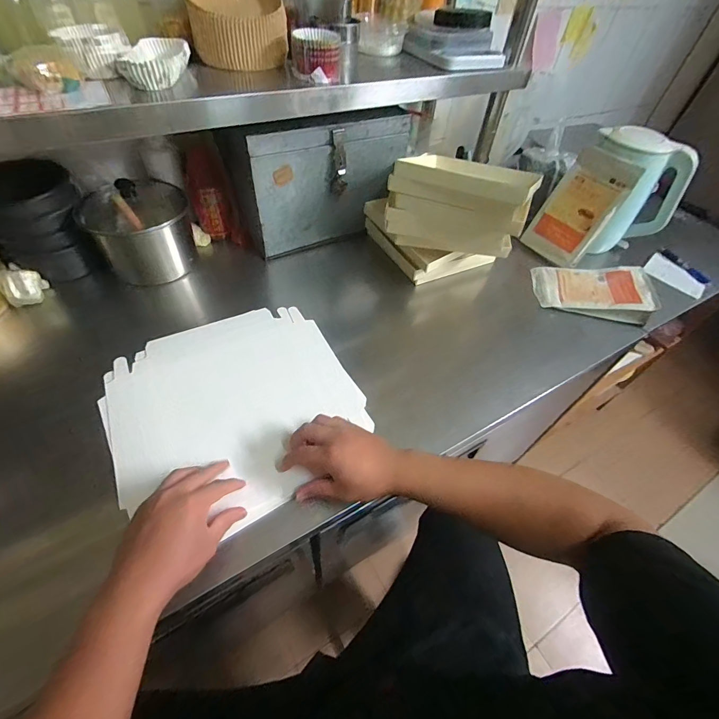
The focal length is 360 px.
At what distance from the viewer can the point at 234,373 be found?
1.948 feet

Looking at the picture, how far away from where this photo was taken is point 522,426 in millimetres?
1095

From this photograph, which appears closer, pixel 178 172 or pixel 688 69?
pixel 178 172

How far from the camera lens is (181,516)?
0.367 m

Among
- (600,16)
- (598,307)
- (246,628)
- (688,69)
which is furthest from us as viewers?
(688,69)

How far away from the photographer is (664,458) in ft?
4.841

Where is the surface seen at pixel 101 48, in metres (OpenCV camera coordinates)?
(-0.358, -0.432, 0.503)

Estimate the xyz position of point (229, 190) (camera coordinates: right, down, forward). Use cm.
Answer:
(-27.8, -36.3, 77.7)

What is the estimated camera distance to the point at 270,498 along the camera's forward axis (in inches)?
18.30

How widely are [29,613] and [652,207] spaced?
2.168 meters

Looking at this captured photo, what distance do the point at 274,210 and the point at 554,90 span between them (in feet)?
3.423

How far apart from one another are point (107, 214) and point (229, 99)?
327mm

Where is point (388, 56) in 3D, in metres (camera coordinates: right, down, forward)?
(0.058, -0.605, 0.723)

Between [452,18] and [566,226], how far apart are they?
471 millimetres

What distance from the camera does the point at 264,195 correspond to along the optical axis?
2.262 ft

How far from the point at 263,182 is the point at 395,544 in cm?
105.1

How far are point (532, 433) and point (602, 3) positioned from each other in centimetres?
126.9

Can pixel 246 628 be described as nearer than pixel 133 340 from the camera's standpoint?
No

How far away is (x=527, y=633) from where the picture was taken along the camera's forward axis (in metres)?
1.051

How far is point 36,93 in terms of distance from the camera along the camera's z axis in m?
0.467

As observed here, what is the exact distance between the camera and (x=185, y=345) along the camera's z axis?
61.9 cm

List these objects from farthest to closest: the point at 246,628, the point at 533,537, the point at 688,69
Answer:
the point at 688,69 > the point at 246,628 > the point at 533,537

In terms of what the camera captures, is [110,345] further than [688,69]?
No
